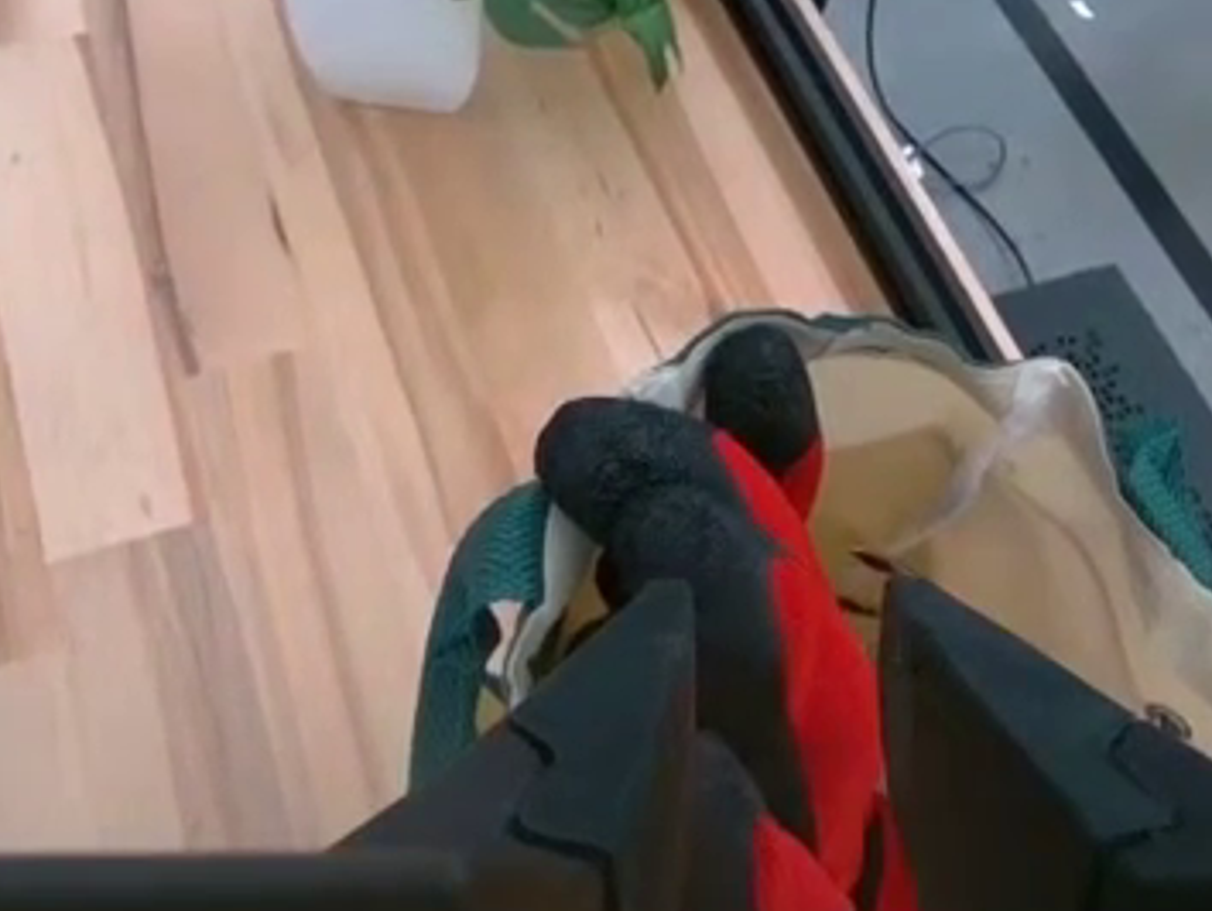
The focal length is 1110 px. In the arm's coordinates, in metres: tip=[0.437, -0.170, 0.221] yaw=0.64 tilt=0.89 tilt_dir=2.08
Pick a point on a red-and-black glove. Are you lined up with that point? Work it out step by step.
Red-and-black glove: at (751, 666)
Where the gripper would land if lowered straight down: (587, 908)
Offset right in the image ≈ 0.012 m
Offset up in the image ≈ 0.019 m
Image right, in the arm's axes = (cos(yaw), sin(yaw)) = (cos(0.64), sin(0.64)) = (0.802, 0.597)
Image up, in the arm's axes = (-sin(yaw), cos(yaw)) = (-0.597, 0.802)
Move = offset right · image right + offset up · image up = 0.012 · (0.802, 0.597) + 0.019 · (-0.597, 0.802) = (-0.002, 0.022) m
Target = tip + move = (0.437, -0.170) + (-0.002, 0.022) = (0.435, -0.148) m
Distance to move = √((-0.002)² + 0.022²) = 0.022 m
Lined up (within 0.02 m)? 0.022 ≥ 0.02, so no
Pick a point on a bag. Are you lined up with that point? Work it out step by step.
Bag: at (1107, 583)
Where the gripper would land if lowered straight down: (587, 908)
Offset right in the image ≈ 0.102 m
Offset up in the image ≈ 0.055 m
Image right, in the arm's axes = (cos(yaw), sin(yaw)) = (cos(0.64), sin(0.64)) = (0.802, 0.597)
Image up, in the arm's axes = (-sin(yaw), cos(yaw)) = (-0.597, 0.802)
Move = offset right · image right + offset up · image up = 0.102 · (0.802, 0.597) + 0.055 · (-0.597, 0.802) = (0.049, 0.105) m
Target = tip + move = (0.437, -0.170) + (0.049, 0.105) = (0.486, -0.065) m
Distance to move = √(0.049² + 0.105²) = 0.116 m
Lined up (within 0.02 m)? 0.116 ≥ 0.02, so no
